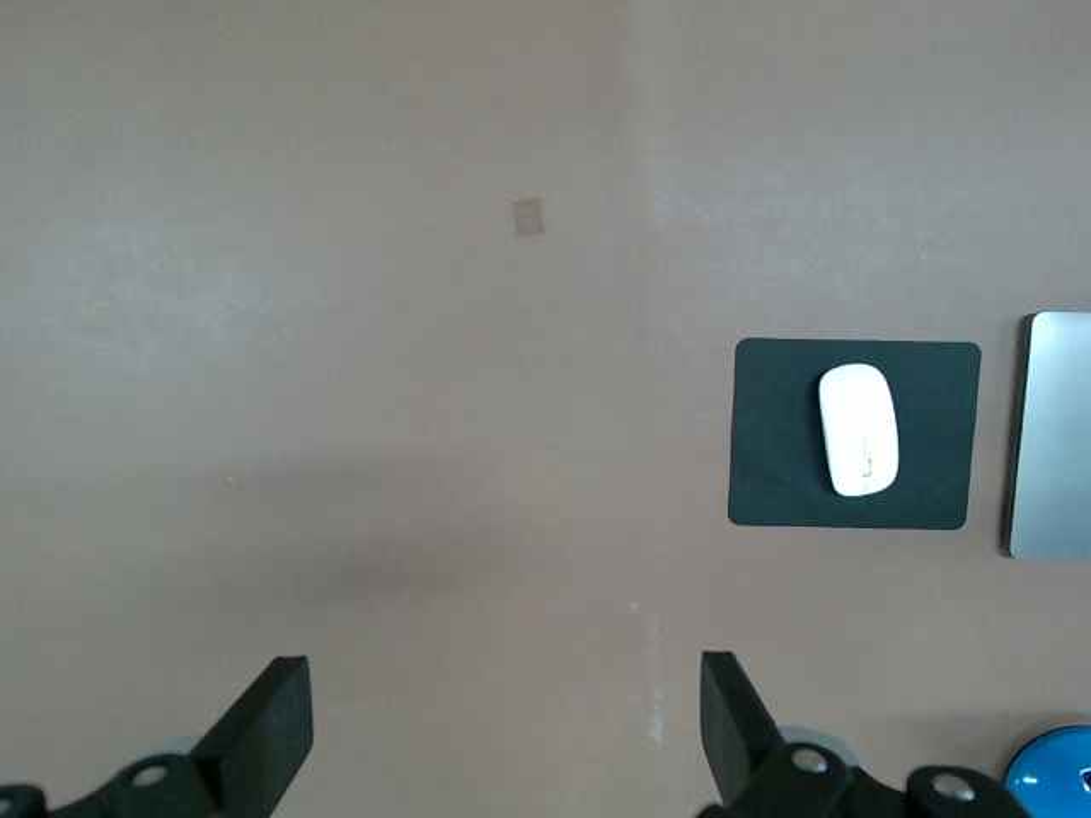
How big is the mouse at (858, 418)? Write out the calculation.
Actual size ≈ 11.0 cm
Edges: (850, 363), (869, 493)
Size in pixels = √((869 − 850)² + (493 − 363)²) = 131 px
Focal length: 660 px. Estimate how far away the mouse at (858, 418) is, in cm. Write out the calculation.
Depth = focal length × actual size ÷ size in pixels = 660 × 11.0 ÷ 131 = 55.4 cm
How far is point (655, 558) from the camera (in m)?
0.585
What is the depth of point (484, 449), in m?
0.577
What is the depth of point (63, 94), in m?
0.550
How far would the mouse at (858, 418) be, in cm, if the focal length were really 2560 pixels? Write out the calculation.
Depth = focal length × actual size ÷ size in pixels = 2560 × 11.0 ÷ 131 = 215.0 cm
